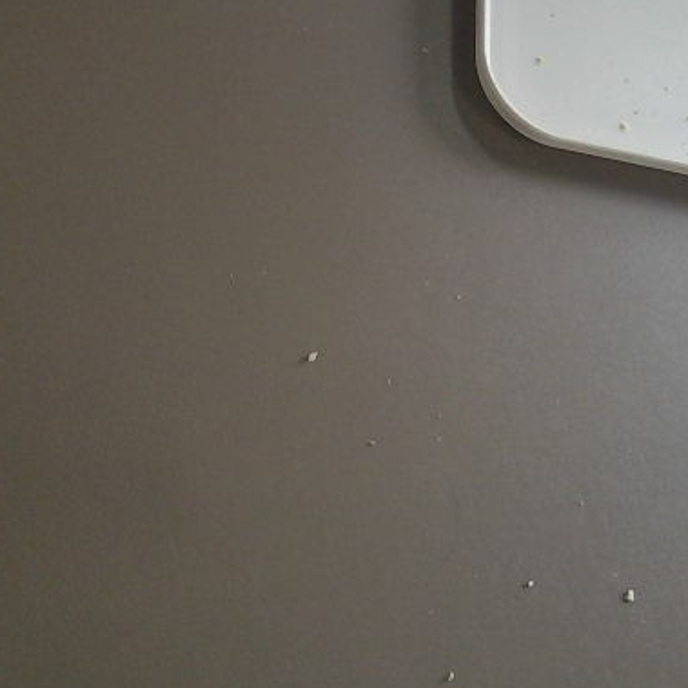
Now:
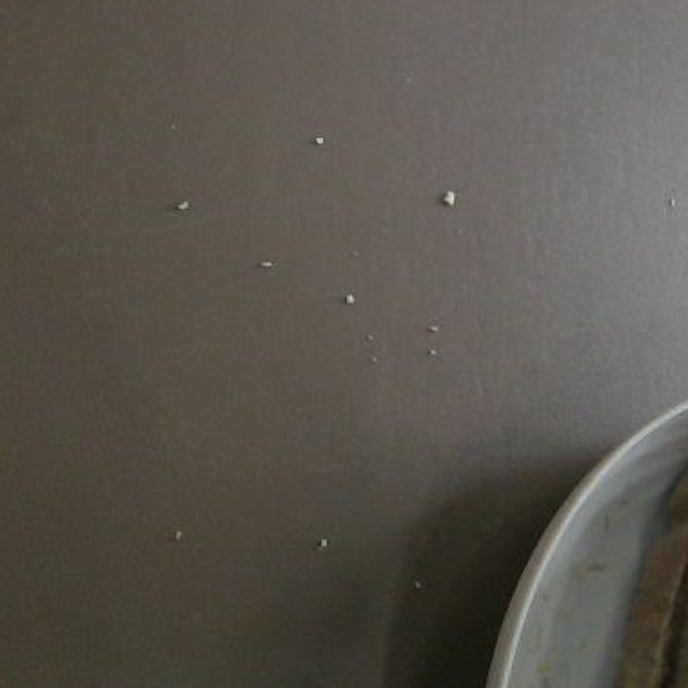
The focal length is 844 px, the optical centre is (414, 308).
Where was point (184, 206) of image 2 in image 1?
[447, 681]
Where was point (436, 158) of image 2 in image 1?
[613, 566]
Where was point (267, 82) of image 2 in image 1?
[483, 550]
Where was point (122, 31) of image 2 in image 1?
[377, 549]
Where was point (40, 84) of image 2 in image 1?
[333, 618]
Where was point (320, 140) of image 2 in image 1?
[529, 586]
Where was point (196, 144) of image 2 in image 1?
[445, 624]
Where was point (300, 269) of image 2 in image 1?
out of view
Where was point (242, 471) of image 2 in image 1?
out of view
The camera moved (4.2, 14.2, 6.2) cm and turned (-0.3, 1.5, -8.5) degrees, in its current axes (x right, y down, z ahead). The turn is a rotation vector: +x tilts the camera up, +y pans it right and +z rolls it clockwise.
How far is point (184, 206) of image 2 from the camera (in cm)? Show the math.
Match in image 1: (447, 681)
Lens distortion: small
Without the rotation = (447, 681) rotated by (0.3, -1.5, 8.5) degrees = (370, 675)
Parallax in y = 675 − 206 = 469 px
Pixels from centre = 675 − 308 = 367 px
Depth = (focal length × move down − pixels from centre × move ahead) ÷ parallax = (844 × 14.2 − 367 × 6.2) ÷ 469 = (11984.8 − 2275.4) ÷ 469 = 9709.4 ÷ 469 = 20.7 cm
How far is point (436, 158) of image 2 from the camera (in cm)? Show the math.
Match in image 1: (613, 566)
Lens distortion: small
Without the rotation = (613, 566) rotated by (0.3, -1.5, 8.5) degrees = (550, 585)
Parallax in y = 585 − 158 = 427 px
Pixels from centre = 585 − 308 = 277 px
Depth = (focal length × move down − pixels from centre × move ahead) ÷ parallax = (844 × 14.2 − 277 × 6.2) ÷ 427 = (11984.8 − 1717.4) ÷ 427 = 10267.4 ÷ 427 = 24.0 cm
